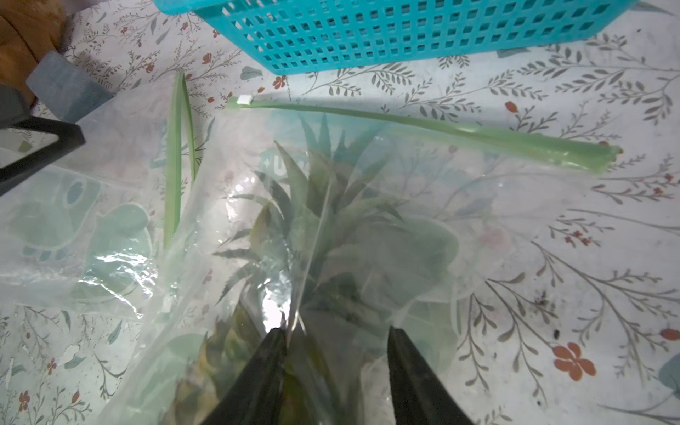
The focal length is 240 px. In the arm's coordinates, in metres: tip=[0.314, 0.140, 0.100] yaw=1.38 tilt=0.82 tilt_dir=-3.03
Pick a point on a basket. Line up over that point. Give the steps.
Basket: at (298, 36)
Going straight down, the gripper lands at: (375, 319)
Gap right in the picture: about -0.048 m
Gap up in the picture: about 0.213 m
Picture right, in the arm's axes = (cos(yaw), sin(yaw)) = (cos(1.38), sin(1.38)) = (0.190, 0.982)
Picture up, in the arm's axes = (-sin(yaw), cos(yaw)) = (-0.982, 0.190)
Move = gap right * picture right + gap up * picture up = -0.048 * (0.190, 0.982) + 0.213 * (-0.982, 0.190) = (-0.218, -0.007) m
New position = tip + move = (0.314, 0.140) + (-0.218, -0.007) = (0.096, 0.133) m
Distance to move = sqrt((-0.218)^2 + (-0.007)^2) = 0.218 m
Lined up already (within 0.02 m)? 0.218 >= 0.02, so no
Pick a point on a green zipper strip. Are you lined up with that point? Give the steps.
Green zipper strip: at (582, 155)
Going straight down, the gripper lands at: (375, 319)
Gap right in the picture: about 0.141 m
Gap up in the picture: about 0.098 m
Picture right, in the arm's axes = (cos(yaw), sin(yaw)) = (cos(1.38), sin(1.38)) = (0.190, 0.982)
Picture up, in the arm's axes = (-sin(yaw), cos(yaw)) = (-0.982, 0.190)
Move = gap right * picture right + gap up * picture up = 0.141 * (0.190, 0.982) + 0.098 * (-0.982, 0.190) = (-0.069, 0.157) m
New position = tip + move = (0.314, 0.140) + (-0.069, 0.157) = (0.245, 0.297) m
Distance to move = sqrt((-0.069)^2 + 0.157^2) = 0.171 m
Lined up (within 0.02 m)? 0.171 >= 0.02, so no
